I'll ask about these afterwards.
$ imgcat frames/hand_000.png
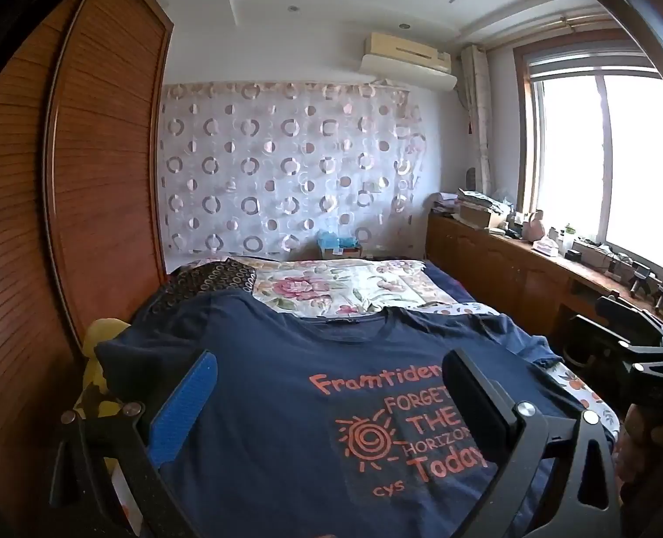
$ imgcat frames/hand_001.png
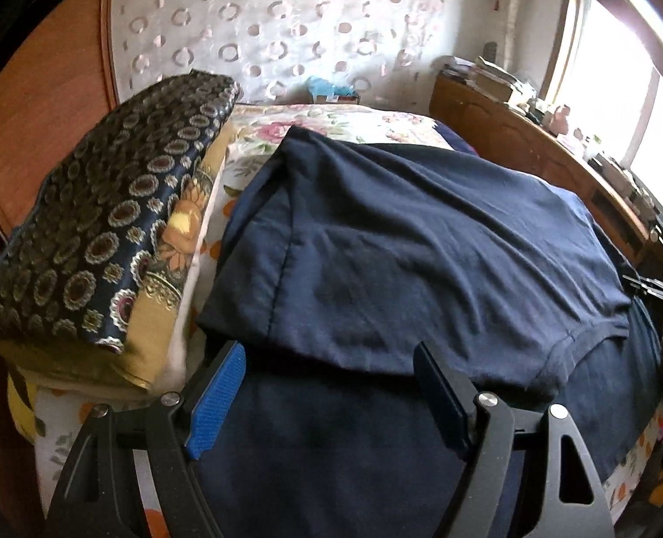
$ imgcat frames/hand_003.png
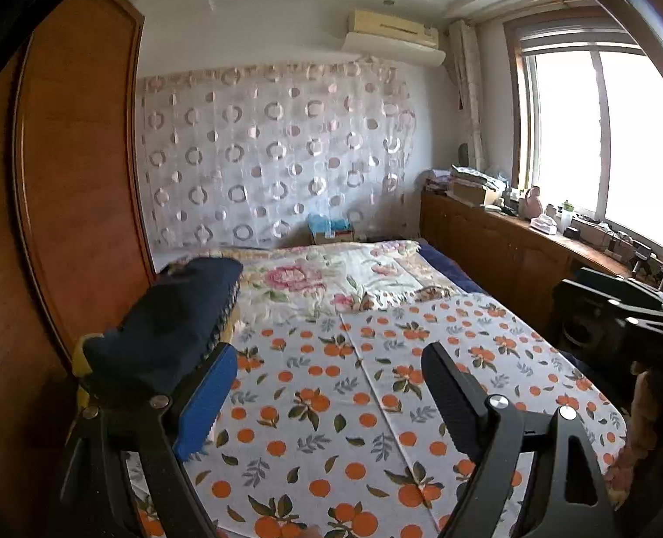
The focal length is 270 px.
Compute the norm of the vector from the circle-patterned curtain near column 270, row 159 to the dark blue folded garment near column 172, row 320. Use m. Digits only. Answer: 1.84
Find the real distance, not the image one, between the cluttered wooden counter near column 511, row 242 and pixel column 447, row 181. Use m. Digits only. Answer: 0.80
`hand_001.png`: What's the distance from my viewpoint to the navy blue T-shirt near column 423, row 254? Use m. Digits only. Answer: 0.17
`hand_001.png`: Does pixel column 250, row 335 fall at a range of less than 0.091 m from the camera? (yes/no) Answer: No.
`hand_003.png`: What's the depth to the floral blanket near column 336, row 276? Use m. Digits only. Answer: 1.18
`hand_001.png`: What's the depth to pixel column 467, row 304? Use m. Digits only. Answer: 0.16
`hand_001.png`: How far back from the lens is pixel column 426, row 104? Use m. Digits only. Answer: 1.81
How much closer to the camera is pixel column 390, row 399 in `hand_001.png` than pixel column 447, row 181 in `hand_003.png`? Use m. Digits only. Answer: 1.82
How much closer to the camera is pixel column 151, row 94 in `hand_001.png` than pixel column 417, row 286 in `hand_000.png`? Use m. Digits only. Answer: 1.10
